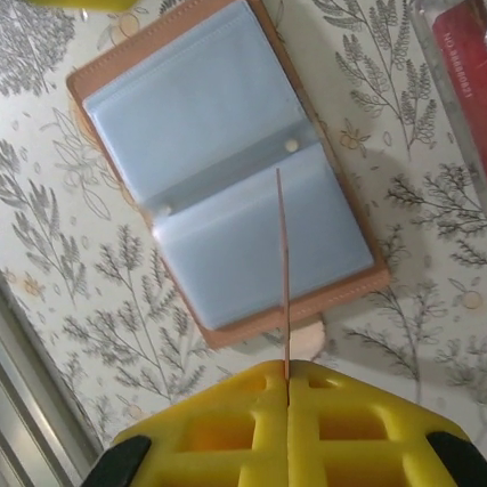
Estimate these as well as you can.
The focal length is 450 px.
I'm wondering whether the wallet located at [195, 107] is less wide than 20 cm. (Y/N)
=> Y.
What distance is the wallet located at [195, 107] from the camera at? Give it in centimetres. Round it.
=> Its depth is about 21 cm.
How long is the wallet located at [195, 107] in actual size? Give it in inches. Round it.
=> About 6 in, I think.
